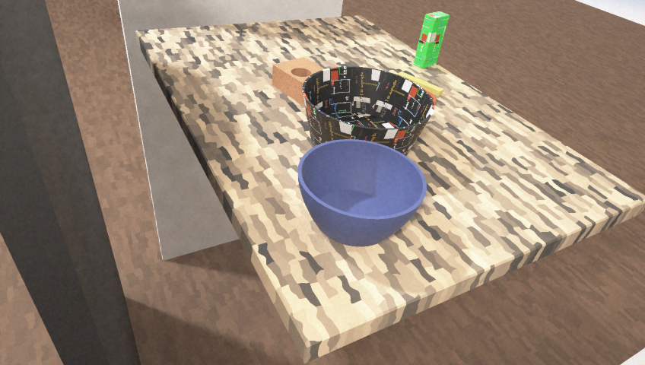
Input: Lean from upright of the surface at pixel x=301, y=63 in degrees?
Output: 90 degrees.
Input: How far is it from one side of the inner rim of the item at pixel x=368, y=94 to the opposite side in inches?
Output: 7 inches.
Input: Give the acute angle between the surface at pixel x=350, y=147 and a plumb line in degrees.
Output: 9 degrees.
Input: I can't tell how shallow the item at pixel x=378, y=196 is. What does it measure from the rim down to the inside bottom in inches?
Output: 2 inches.
